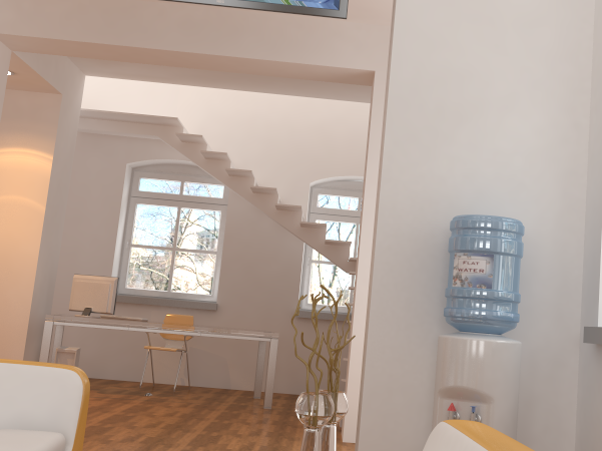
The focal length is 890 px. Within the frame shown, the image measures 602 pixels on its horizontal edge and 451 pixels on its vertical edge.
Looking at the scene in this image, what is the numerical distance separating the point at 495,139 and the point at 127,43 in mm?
3758

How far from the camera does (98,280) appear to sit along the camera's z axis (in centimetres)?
929

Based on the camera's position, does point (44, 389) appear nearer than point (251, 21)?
Yes

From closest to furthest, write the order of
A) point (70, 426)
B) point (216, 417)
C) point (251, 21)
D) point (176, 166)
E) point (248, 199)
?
1. point (70, 426)
2. point (251, 21)
3. point (216, 417)
4. point (248, 199)
5. point (176, 166)

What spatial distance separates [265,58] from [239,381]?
4.91 m

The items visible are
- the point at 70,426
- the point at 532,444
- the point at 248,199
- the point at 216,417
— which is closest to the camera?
the point at 70,426

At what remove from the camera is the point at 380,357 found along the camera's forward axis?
4647 mm

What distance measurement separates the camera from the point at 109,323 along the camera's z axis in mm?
8873

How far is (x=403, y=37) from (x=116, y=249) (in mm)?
7157

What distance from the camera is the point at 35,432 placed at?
11.2ft

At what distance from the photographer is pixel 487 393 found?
13.7ft

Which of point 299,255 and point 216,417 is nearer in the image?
point 216,417

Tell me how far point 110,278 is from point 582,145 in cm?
578

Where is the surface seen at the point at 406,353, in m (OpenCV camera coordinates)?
(0.55, 0.66, 4.64)

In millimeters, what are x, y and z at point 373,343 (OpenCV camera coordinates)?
(378, 611, 4652)

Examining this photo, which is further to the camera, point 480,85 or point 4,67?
point 4,67

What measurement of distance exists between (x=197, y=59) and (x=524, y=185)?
3.71m

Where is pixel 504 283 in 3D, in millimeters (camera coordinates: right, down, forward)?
(983, 280, 4254)

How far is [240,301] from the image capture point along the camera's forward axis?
11.1 meters

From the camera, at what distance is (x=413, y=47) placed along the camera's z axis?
15.8 ft

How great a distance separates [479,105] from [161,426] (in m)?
3.84

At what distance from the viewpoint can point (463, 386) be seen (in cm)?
419

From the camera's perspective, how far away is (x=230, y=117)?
11.3 metres
